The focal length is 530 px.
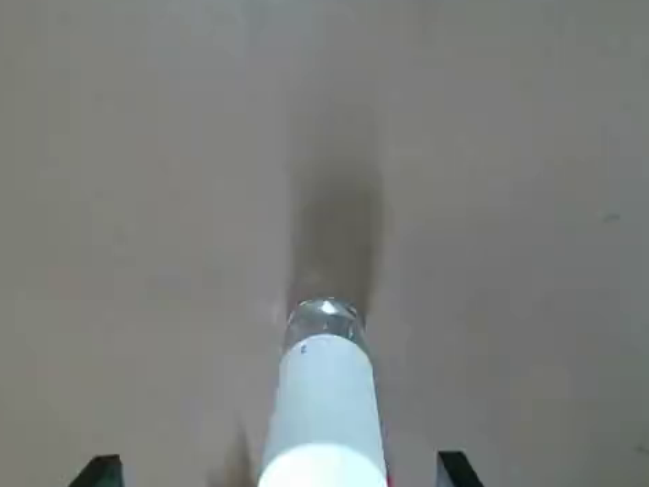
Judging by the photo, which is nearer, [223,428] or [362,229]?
[362,229]

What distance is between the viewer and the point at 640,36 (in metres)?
0.352

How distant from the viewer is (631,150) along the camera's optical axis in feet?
1.219

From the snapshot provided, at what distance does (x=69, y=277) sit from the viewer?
0.397m

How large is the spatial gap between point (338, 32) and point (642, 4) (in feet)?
0.634

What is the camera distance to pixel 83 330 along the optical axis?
0.408 m

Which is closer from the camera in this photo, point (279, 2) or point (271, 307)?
point (279, 2)

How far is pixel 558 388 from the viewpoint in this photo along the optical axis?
1.380 feet

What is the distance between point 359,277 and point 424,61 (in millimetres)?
155

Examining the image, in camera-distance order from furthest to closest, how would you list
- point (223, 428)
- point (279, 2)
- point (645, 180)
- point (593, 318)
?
point (223, 428) > point (593, 318) > point (645, 180) > point (279, 2)

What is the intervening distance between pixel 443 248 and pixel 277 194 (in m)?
0.127

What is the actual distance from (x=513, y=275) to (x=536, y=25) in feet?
0.560

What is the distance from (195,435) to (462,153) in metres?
0.307

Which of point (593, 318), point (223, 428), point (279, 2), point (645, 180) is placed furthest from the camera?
point (223, 428)

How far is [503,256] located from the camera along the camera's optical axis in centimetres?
39.2

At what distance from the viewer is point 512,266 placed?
15.52 inches

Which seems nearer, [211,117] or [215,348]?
[211,117]

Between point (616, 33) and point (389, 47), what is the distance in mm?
146

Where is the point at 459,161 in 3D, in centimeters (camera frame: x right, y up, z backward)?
(9.4, 5.6, -37.4)

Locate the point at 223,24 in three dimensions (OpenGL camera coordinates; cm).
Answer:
(-6.6, 14.2, -35.0)

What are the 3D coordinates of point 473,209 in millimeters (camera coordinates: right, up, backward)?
(106, 24, -383)

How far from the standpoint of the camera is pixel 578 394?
422 mm

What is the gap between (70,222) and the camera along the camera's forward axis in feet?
1.264
